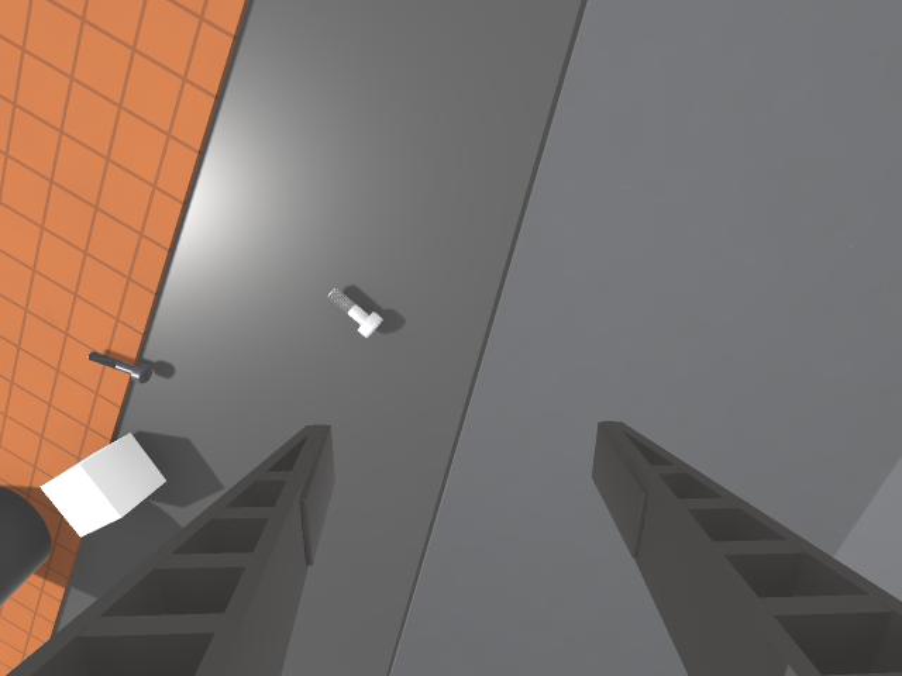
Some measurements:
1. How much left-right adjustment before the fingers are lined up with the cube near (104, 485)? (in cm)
From here, 17.3 centimeters left.
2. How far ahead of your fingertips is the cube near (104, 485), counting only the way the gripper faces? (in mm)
The cube near (104, 485) is 115 millimeters ahead.
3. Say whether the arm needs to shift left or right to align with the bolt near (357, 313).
Easy: left.
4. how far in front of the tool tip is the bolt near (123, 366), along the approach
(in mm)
Roughly 137 millimeters.
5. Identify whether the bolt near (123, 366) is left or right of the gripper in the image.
Easy: left.
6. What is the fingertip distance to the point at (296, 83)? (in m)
It measures 0.168 meters.
